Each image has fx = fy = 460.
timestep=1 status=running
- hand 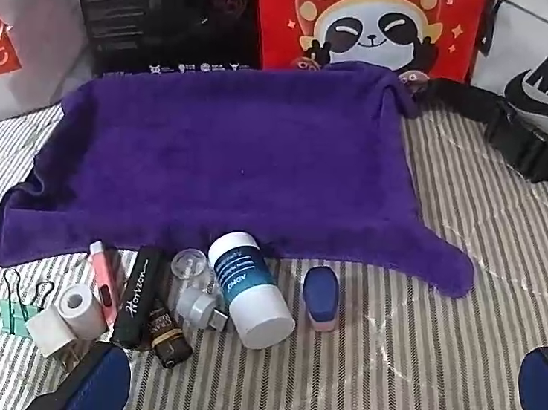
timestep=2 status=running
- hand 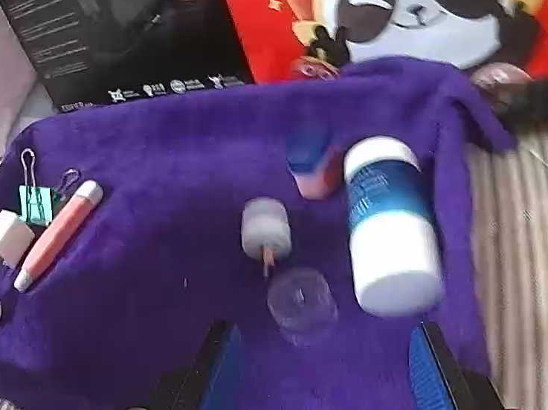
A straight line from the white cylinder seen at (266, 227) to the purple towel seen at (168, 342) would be 0.072 m long.
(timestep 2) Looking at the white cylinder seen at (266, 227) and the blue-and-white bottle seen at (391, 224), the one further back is the white cylinder.
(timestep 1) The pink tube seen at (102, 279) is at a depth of 0.305 m.
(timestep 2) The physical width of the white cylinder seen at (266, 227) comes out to 0.024 m.
